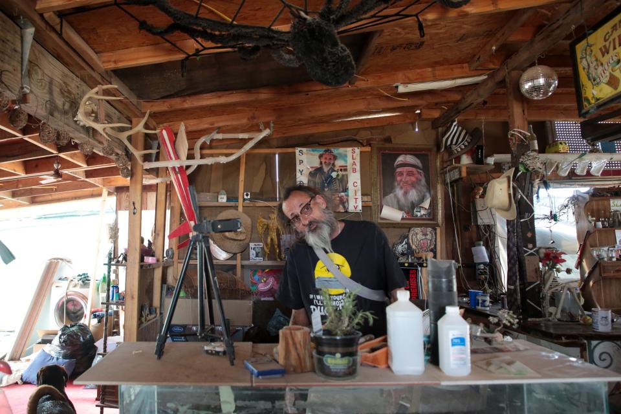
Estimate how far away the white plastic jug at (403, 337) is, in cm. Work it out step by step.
Opposite edges: (403, 289), (407, 375)
True size ≈ 31.5 cm
Size in pixels = √((407 - 403)² + (375 - 289)²) = 86 px
Focal length ≈ 410 px
Depth = focal length × true size / size in pixels = 410 × 31.5 / 86 = 150.2 cm
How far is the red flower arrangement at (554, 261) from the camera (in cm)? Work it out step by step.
Opposite edges: (540, 260), (566, 261)
True size ≈ 23.8 cm
Size in pixels = √((566 - 540)² + (261 - 260)²) = 26 px
Depth = focal length × true size / size in pixels = 410 × 23.8 / 26 = 375.3 cm
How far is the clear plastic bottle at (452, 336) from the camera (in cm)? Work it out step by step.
Opposite edges: (452, 305), (455, 376)
True size ≈ 25.8 cm
Size in pixels = √((455 - 452)² + (376 - 305)²) = 71 px
Depth = focal length × true size / size in pixels = 410 × 25.8 / 71 = 149.0 cm
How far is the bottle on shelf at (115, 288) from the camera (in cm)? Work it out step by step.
Opposite edges: (114, 278), (114, 301)
True size ≈ 29.1 cm
Size in pixels = 301 - 278 = 23 px
Depth = focal length × true size / size in pixels = 410 × 29.1 / 23 = 518.7 cm
